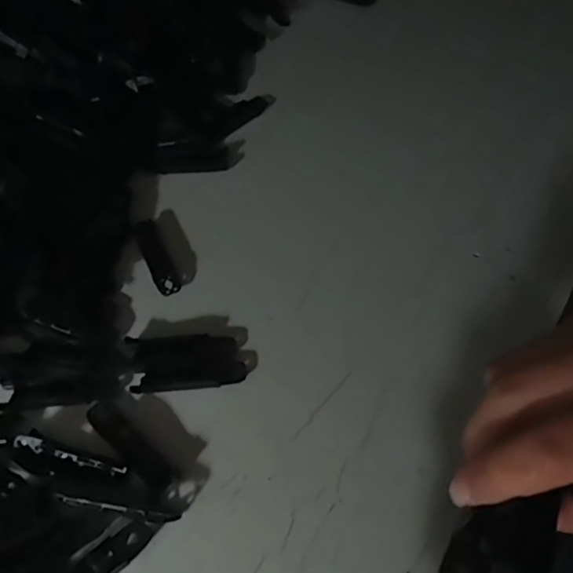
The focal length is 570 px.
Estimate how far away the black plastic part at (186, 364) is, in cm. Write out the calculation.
Edge pixels: (131, 368), (243, 362)
True size ≈ 6.6 cm
Apparent size = √((243 - 131)² + (368 - 362)²) = 112 px
Depth = focal length · true size / apparent size = 570 · 6.6 / 112 = 33.6 cm
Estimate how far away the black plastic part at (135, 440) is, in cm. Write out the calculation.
Edge pixels: (93, 405), (168, 485)
True size ≈ 5.9 cm
Apparent size = √((168 - 93)² + (485 - 405)²) = 110 px
Depth = focal length · true size / apparent size = 570 · 5.9 / 110 = 30.6 cm
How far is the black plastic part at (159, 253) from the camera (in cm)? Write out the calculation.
Edge pixels: (140, 221), (173, 294)
True size ≈ 5.3 cm
Apparent size = √((173 - 140)² + (294 - 221)²) = 80 px
Depth = focal length · true size / apparent size = 570 · 5.3 / 80 = 37.8 cm
